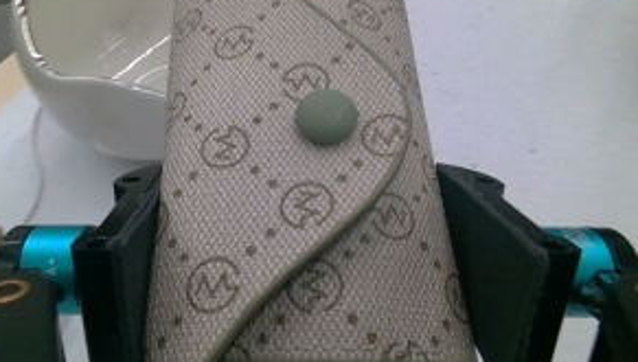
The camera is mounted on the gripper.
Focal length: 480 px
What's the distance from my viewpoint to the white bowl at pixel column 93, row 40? 24.8 cm
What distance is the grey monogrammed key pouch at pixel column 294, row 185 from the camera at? 8.3 cm
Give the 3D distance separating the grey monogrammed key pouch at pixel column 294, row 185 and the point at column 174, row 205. 2.3 cm
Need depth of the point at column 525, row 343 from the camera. 7.8 cm
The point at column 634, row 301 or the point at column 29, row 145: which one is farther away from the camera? The point at column 29, row 145
